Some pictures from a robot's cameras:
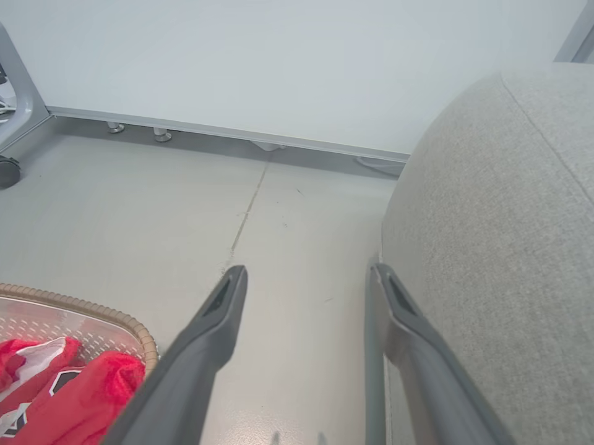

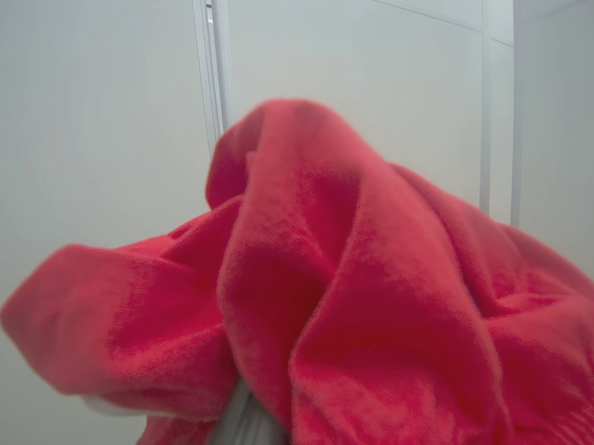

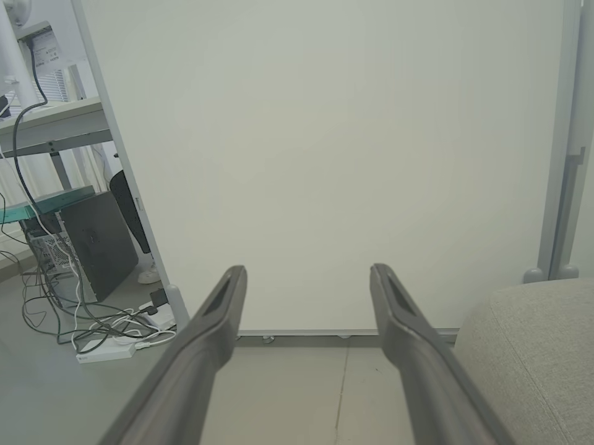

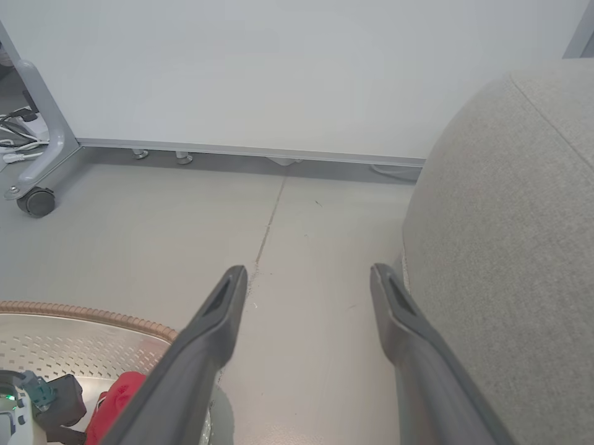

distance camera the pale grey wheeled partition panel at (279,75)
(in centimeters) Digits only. 53.4
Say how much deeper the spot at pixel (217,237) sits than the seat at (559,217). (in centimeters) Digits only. 41.5
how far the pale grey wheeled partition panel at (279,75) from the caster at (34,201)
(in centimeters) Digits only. 53.1
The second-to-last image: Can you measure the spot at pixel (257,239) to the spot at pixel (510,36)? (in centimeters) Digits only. 67.3
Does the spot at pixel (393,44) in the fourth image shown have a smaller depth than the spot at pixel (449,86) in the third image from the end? yes
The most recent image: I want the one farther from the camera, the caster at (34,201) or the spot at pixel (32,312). caster at (34,201)
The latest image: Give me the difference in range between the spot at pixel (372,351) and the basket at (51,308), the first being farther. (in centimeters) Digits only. 11.1
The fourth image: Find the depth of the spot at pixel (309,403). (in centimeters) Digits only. 36.7
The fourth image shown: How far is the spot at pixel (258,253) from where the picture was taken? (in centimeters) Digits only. 53.3
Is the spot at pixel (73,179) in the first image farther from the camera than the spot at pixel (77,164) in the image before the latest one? no
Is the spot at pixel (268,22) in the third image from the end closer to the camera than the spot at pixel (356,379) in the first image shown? no
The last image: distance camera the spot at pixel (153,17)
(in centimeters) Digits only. 48.5
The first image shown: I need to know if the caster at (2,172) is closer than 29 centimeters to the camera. no
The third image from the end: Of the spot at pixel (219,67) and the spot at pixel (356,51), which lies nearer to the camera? spot at pixel (219,67)
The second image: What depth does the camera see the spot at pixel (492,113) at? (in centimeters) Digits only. 100.2
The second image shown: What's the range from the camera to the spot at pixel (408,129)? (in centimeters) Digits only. 100.6
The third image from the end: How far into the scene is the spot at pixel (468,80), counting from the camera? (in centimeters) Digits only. 106.8
